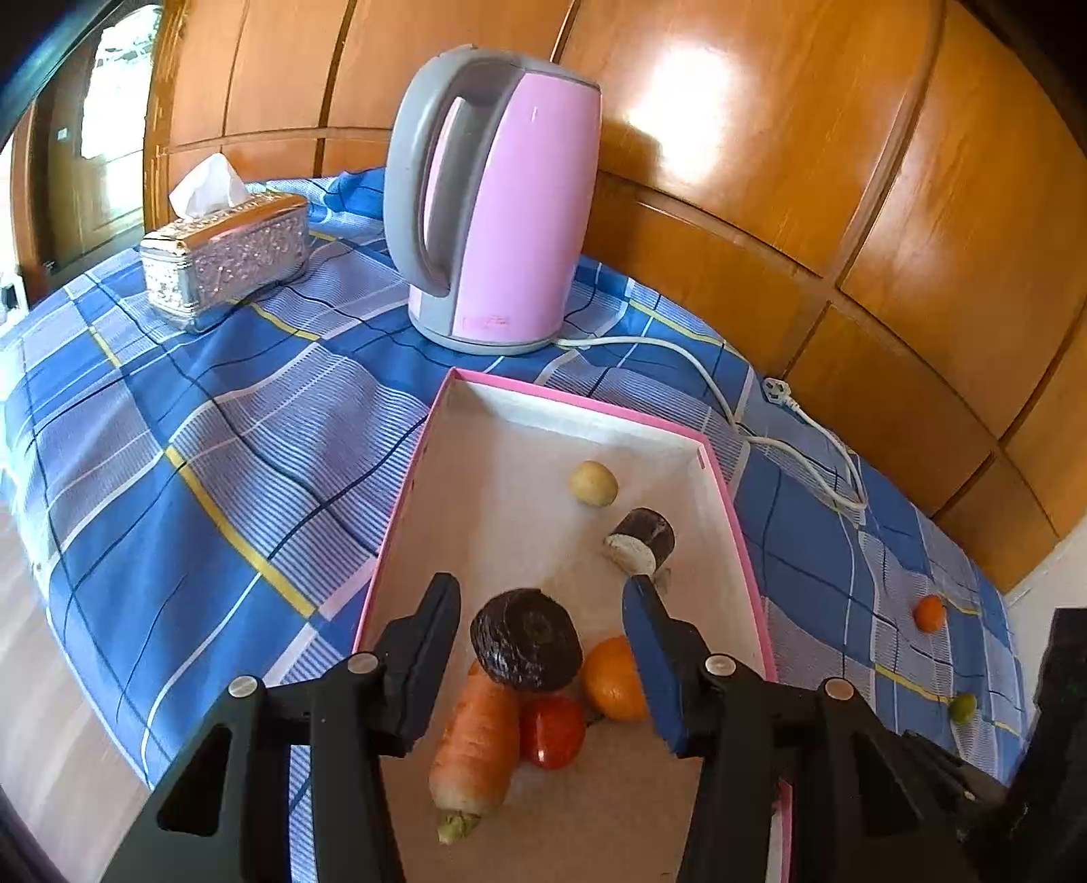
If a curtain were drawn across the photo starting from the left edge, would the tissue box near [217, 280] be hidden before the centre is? yes
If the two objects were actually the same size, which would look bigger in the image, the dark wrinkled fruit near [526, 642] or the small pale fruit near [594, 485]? the dark wrinkled fruit
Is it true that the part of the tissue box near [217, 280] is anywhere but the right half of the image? yes
